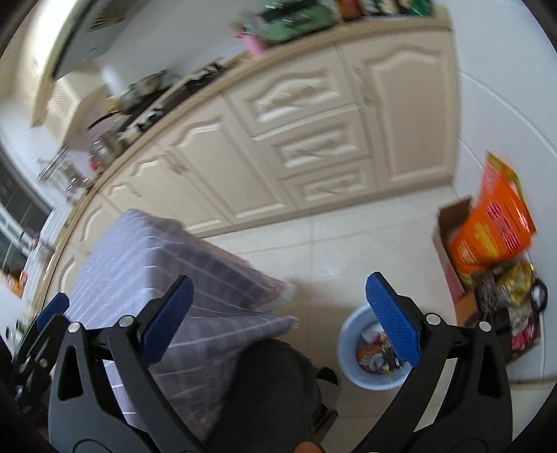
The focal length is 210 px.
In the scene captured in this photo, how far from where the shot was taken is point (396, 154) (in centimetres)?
73.8

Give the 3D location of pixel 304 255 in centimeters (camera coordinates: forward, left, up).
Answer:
(99.4, -11.4, -18.7)

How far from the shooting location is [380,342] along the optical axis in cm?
56.6

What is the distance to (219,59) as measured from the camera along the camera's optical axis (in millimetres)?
840

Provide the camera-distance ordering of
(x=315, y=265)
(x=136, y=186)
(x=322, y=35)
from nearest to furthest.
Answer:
(x=322, y=35) → (x=315, y=265) → (x=136, y=186)

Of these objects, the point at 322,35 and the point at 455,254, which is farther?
the point at 455,254

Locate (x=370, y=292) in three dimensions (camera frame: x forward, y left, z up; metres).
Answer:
(0.108, -0.051, -0.043)

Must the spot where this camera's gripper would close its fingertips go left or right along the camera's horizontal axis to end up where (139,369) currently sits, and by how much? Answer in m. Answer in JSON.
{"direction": "left", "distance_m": 0.045}

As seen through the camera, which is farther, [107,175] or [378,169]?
[107,175]

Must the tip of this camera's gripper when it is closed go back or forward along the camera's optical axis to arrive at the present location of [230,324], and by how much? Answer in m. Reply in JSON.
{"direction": "forward", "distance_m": 0.136}

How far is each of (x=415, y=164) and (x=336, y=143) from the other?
1.196ft

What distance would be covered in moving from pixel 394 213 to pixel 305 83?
2.258ft

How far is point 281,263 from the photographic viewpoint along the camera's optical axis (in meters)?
1.022

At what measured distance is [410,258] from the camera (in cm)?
74.8

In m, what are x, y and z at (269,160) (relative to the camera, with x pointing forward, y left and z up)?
(0.841, 0.040, 0.221)

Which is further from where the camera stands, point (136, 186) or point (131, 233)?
point (136, 186)

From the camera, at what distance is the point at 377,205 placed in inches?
38.04

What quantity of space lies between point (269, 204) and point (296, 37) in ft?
2.491

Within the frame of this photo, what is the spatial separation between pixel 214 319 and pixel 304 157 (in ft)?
2.268

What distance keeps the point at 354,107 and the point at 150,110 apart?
0.886m

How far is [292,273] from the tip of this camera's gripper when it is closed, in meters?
0.868

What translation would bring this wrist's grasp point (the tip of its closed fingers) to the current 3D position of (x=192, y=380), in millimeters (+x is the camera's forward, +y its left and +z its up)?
(62, 110, -167)

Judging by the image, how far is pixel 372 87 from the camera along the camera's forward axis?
0.549m

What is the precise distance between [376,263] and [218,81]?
35.86 inches

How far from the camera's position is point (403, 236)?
818 mm

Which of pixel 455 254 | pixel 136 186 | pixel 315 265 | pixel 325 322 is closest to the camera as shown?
pixel 455 254

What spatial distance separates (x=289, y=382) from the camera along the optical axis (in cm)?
28.2
